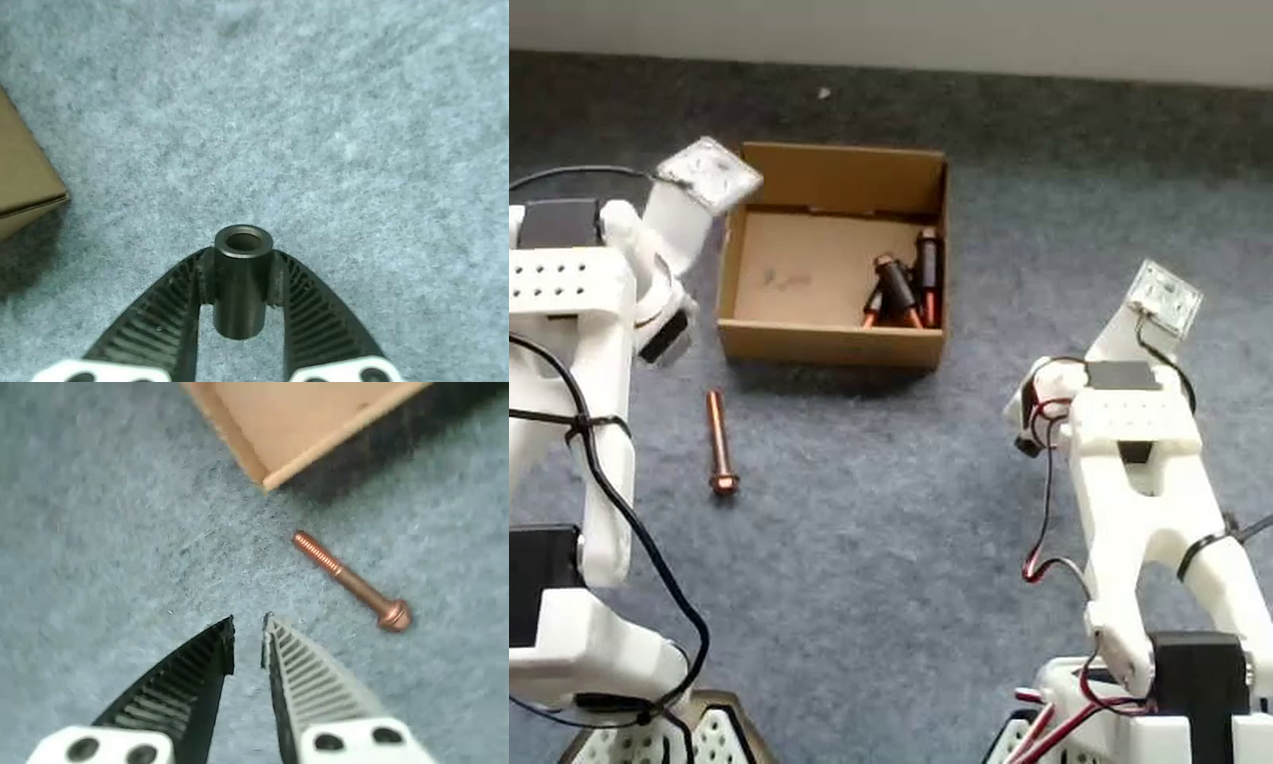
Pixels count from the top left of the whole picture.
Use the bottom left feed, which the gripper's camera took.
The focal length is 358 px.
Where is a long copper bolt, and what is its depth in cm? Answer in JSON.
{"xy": [350, 582], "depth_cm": 19.2}
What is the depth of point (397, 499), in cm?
18.0
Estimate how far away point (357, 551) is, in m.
0.191
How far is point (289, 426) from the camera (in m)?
0.175
